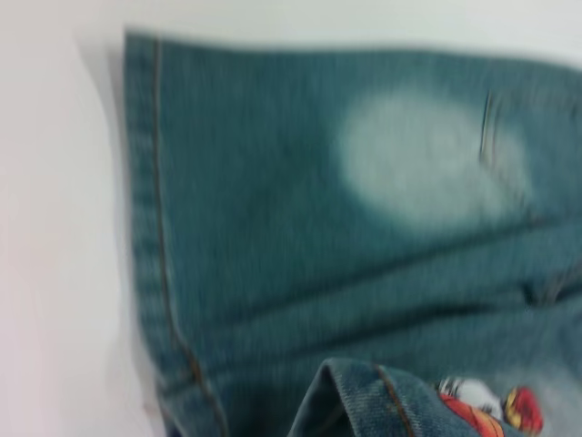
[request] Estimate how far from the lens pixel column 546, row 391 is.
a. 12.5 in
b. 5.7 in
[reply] a
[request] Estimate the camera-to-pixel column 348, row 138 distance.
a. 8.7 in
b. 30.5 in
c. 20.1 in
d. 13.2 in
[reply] d
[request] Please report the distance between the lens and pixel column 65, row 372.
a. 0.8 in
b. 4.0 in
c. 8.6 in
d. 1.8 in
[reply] c
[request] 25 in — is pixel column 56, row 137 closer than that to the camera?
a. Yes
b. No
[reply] a
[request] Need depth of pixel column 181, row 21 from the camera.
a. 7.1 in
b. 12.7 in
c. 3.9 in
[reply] b
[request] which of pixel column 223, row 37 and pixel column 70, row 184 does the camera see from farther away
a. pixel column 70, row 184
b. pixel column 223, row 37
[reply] b
